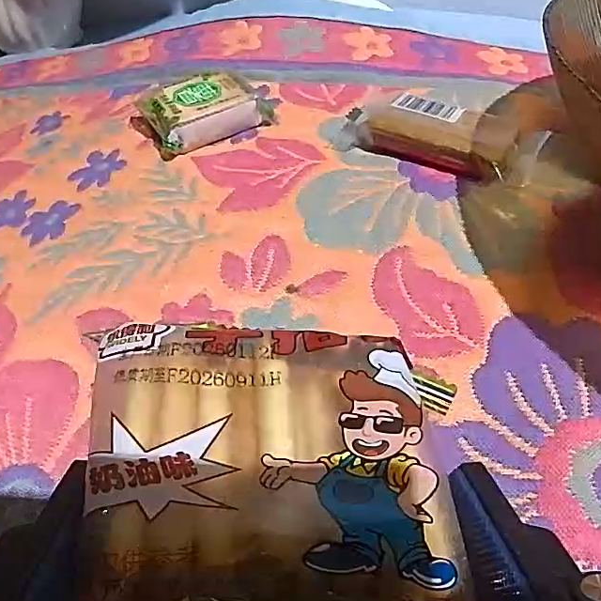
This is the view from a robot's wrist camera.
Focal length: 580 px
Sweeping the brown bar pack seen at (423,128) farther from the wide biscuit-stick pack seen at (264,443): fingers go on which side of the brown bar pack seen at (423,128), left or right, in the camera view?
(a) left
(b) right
a
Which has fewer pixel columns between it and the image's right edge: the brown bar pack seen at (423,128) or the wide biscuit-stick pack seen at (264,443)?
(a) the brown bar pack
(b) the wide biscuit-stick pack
a
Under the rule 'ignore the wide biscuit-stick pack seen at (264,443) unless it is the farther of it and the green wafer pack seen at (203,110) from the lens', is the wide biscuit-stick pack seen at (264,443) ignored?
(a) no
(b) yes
b
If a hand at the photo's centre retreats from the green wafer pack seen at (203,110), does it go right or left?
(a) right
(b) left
a
